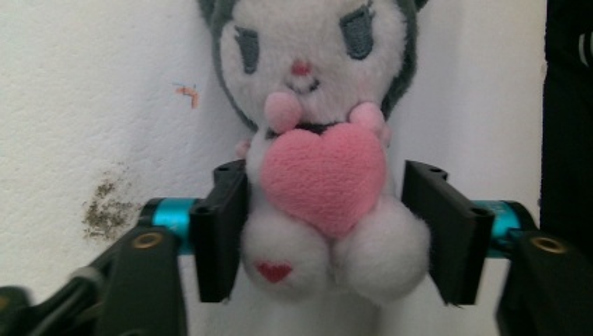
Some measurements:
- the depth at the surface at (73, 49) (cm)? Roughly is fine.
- Somewhere near 12cm.
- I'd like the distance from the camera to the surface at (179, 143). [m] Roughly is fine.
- Depth: 0.12m.
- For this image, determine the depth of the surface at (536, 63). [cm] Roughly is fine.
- I'd say 13cm.
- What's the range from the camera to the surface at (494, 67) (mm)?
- Close to 128mm.
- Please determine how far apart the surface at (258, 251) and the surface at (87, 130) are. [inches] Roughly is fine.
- approx 4in
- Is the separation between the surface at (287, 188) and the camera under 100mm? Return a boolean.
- true
